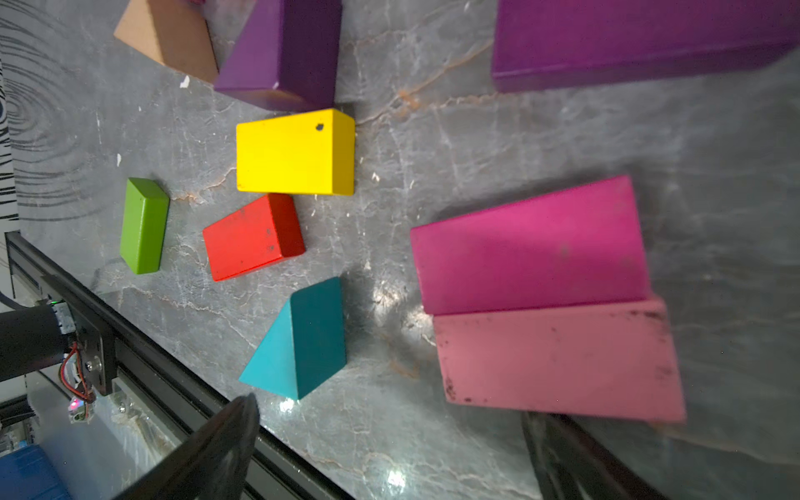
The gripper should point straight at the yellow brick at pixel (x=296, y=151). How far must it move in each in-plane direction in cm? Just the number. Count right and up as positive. (-4.1, +7.0)
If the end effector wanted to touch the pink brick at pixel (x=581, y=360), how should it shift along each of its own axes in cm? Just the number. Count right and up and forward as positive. (+5.0, +3.0, -0.8)
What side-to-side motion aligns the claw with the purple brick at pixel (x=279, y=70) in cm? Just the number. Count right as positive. -4.1
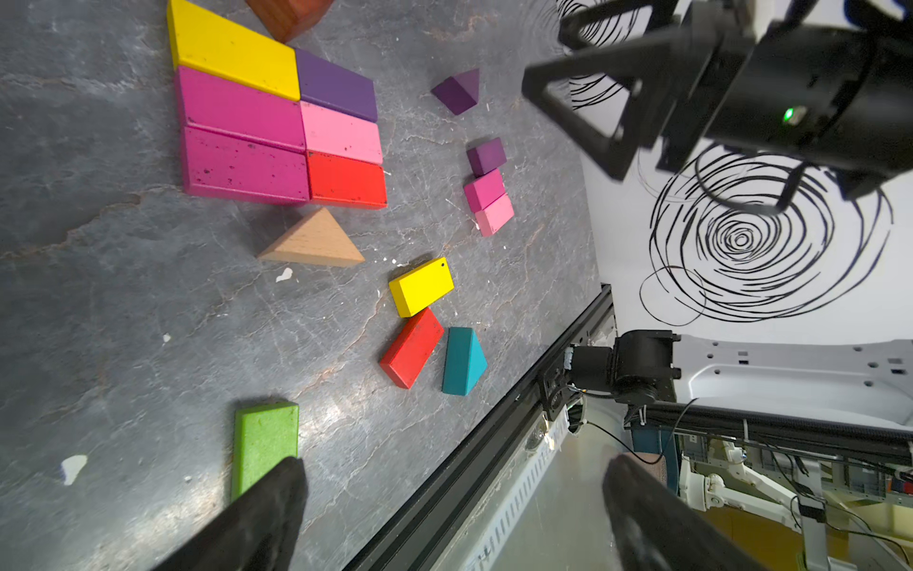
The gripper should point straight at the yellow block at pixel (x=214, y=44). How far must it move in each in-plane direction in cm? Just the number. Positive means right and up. (-12.6, +12.0)
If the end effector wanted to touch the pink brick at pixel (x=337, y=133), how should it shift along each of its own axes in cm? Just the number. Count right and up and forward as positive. (-8.0, +7.8, +18.0)
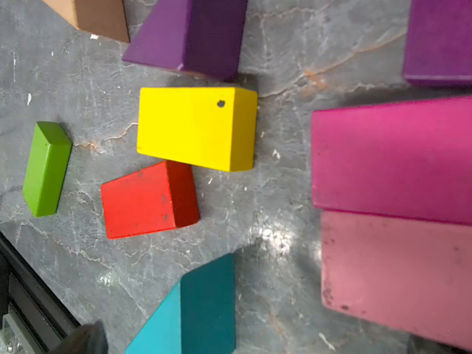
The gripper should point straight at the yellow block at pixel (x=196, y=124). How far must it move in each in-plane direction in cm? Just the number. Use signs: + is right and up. (-2.6, +4.1)
